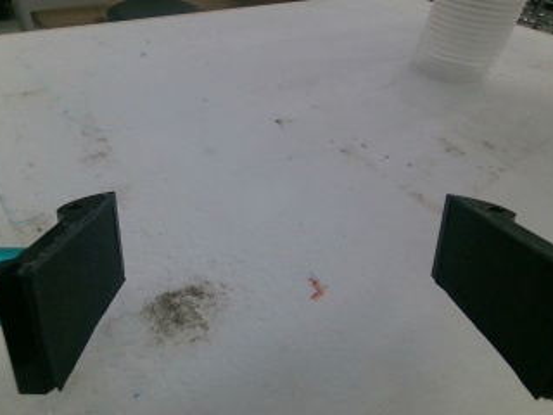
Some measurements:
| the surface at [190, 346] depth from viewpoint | 127 mm |
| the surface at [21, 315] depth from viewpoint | 54 mm |
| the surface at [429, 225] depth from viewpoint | 196 mm |
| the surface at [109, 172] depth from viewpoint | 193 mm |
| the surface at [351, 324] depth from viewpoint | 145 mm |
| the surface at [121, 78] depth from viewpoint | 281 mm |
